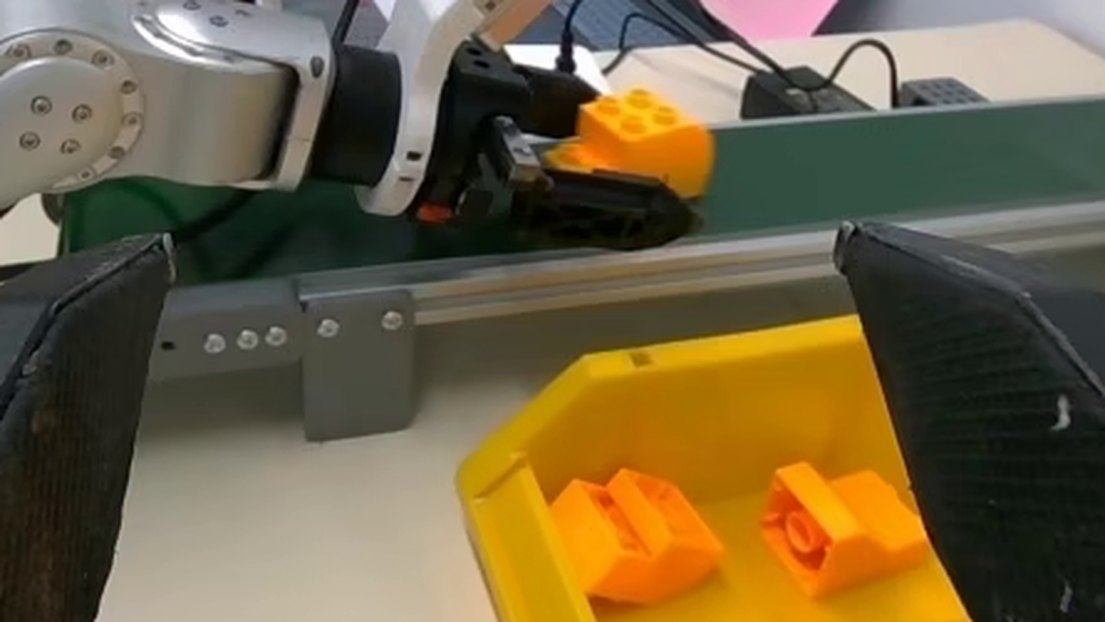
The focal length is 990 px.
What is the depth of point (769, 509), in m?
0.336
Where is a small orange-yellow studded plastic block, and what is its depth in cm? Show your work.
Pixel: (843, 534)
Endpoints: (827, 479), (860, 583)
Size in pixels = sqrt((860 - 827)**2 + (583 - 479)**2) = 109 px
Real size ~ 3.4 cm
Depth = focal length * real size / size in pixels = 990 * 3.4 / 109 = 30.9 cm
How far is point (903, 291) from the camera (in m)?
0.091
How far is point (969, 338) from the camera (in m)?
0.080
